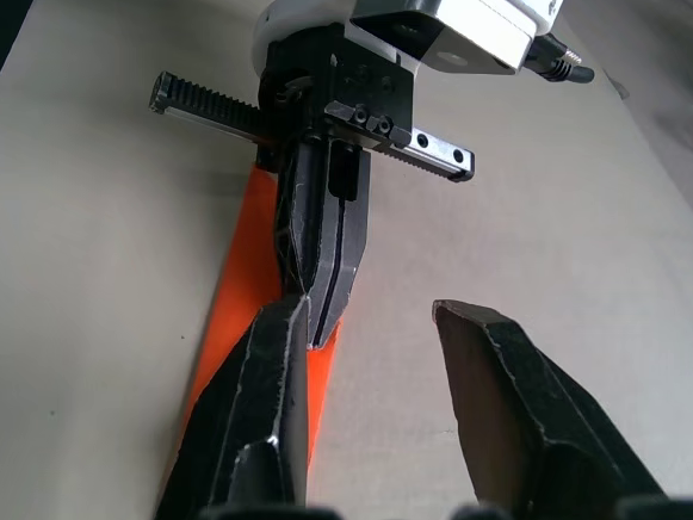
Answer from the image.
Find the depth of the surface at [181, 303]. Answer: From the lens, the surface at [181, 303] is about 15.5 cm away.
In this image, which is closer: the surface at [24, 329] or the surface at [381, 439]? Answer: The surface at [24, 329] and the surface at [381, 439] differ in depth, and the closer of them is the surface at [24, 329].
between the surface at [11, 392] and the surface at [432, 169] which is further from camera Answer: Between the surface at [11, 392] and the surface at [432, 169], the greater distance from the camera belongs to the surface at [432, 169].
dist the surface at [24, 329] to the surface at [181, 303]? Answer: From the surface at [24, 329] to the surface at [181, 303] it is 4.4 cm.
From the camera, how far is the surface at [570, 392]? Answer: The surface at [570, 392] has a depth from the camera of 6.7 cm.
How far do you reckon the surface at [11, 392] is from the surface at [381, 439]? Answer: Going straight from the surface at [11, 392] to the surface at [381, 439] covers 10.8 cm.
